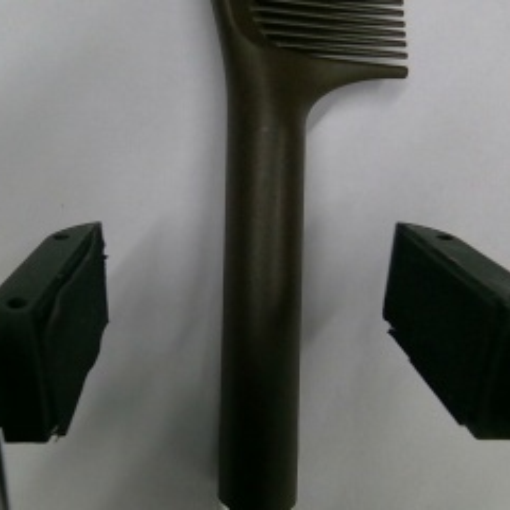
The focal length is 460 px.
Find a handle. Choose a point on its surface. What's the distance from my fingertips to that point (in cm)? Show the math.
Where the fingertips would meet: pixel (260, 263), depth: about 11.2 cm
Handle: pixel (264, 181), depth: about 10.6 cm
Ahead = object depth - fingertip depth = 10.6 - 11.2 = -0.6 cm
Right of the fingertips: about 0.1 cm
Down from the fingertips: about -1.9 cm
Total distance = sqrt(ahead^2 + right^2 + down^2) = sqrt((-0.6)^2 + 0.1^2 + (-1.9)^2) = 2.0 cm
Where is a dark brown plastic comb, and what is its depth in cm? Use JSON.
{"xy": [304, 47], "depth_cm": 10.9}
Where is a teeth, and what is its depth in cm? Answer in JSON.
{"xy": [345, 30], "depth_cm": 11.2}
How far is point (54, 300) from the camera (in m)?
0.072
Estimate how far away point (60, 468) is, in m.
0.122
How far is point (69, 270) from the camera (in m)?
0.079
